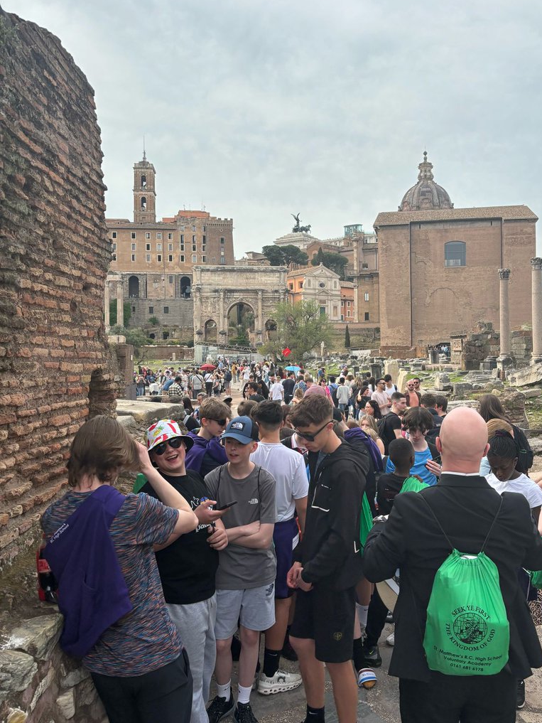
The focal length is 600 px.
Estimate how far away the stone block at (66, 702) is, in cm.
251.6
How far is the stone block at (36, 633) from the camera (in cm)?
244.1
